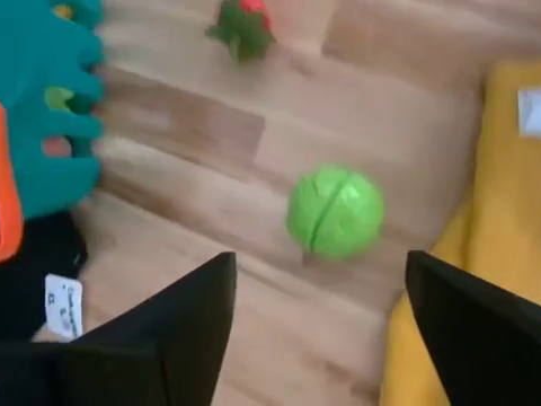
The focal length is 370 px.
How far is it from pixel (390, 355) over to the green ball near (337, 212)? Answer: About 9.0 centimeters, straight-line.
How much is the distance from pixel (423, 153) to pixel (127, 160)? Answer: Roughly 19.7 centimeters in a straight line.
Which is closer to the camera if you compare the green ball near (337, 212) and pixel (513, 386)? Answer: Pixel (513, 386) is nearer.
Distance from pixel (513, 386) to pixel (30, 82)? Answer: I'd say 22.6 centimeters.
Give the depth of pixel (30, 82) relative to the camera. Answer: It's roughly 18.9 centimeters from the lens.
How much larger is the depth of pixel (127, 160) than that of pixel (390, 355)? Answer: 6.5 centimeters, approximately.
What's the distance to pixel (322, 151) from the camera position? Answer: Pixel (322, 151) sits about 22.0 centimeters away.
